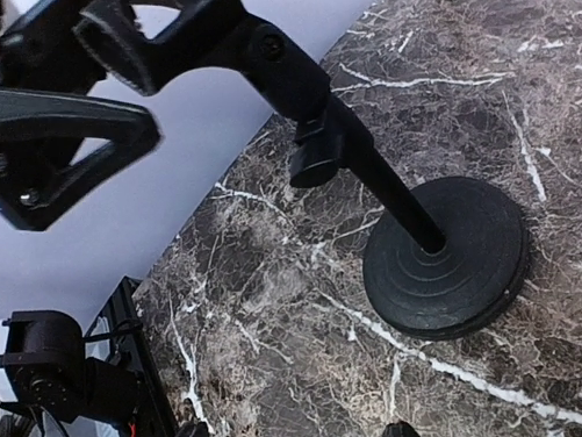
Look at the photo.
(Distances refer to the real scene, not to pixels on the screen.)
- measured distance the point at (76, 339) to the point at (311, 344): 213 mm
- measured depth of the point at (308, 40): 535 mm
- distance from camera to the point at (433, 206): 255 mm
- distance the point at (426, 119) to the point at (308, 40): 284 mm
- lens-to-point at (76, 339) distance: 312 mm
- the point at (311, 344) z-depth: 280 mm
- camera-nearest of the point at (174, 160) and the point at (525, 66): The point at (525, 66)
